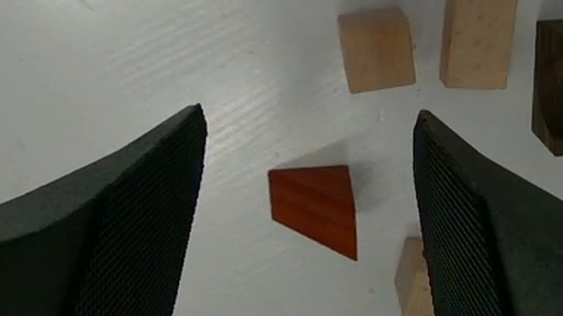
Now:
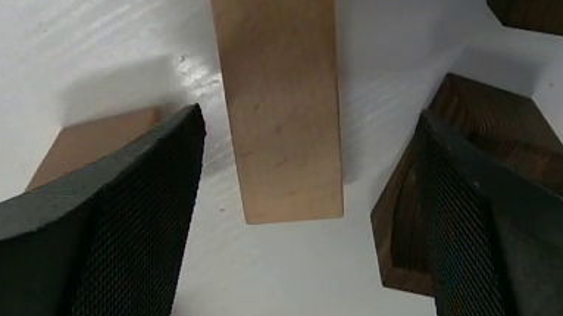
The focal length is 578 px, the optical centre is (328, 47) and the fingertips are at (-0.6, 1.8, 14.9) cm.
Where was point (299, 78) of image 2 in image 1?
out of view
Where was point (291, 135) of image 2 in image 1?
[489, 19]
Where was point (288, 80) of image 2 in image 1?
out of view
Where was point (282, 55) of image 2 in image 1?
out of view
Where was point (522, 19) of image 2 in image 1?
out of view
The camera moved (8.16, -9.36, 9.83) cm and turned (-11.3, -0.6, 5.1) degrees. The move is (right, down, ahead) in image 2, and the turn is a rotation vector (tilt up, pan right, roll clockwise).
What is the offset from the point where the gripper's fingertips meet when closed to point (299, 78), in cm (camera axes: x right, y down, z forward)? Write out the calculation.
In image 1: out of view, so can't triangulate
Depth ~ 14.9 cm
Right of the camera = (x - centre x) * depth / focal length = (299 - 328) * 14.9 / 578 = -0.7 cm
Down from the camera = (y - centre y) * depth / focal length = (78 - 47) * 14.9 / 578 = 0.8 cm
From the fingertips = (right, down, depth) - fingertips = (-0.7, 0.8, 14.9) - (-0.6, 1.8, 14.9) = (-0.1, -1.0, 0.0) cm
Between the fingers? maybe
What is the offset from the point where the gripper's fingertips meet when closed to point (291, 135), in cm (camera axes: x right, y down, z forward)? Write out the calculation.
In image 1: (489, 19)
Lens distortion: small
With the camera's turn undone = (489, 19) rotated by (11.3, 0.6, -5.1) degrees = (492, -113)
Shift in y = -113 - 135 = -248 px
Pixels from centre = -113 - 47 = -160 px
Depth = (focal length * move down - pixels from centre * move ahead) / shift = (578 * (-9.36) - (-160) * 9.83) / (-248) = (-5410.08 - (-1572.8)) / (-248) = -3837.28 / (-248) = 15.5 cm
Right of the camera = (x - centre x) * depth / focal length = (291 - 328) * 15.5 / 578 = -1.0 cm
Down from the camera = (y - centre y) * depth / focal length = (135 - 47) * 15.5 / 578 = 2.4 cm
From the fingertips = (right, down, depth) - fingertips = (-1.0, 2.4, 15.5) - (-0.6, 1.8, 14.9) = (-0.4, 0.6, 0.6) cm
Between the fingers? yes
